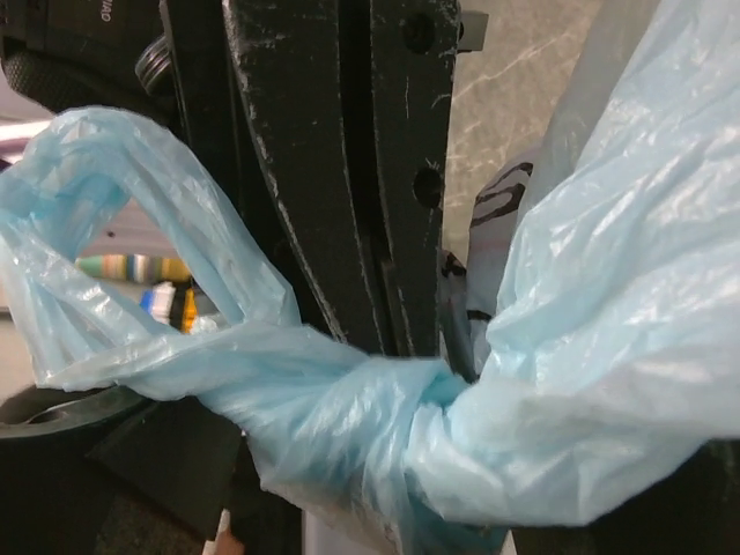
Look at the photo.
Can you tell me the distance from the gripper's fingers to the plastic bag located at (353, 448)? Roughly is fine. ~0.07 metres
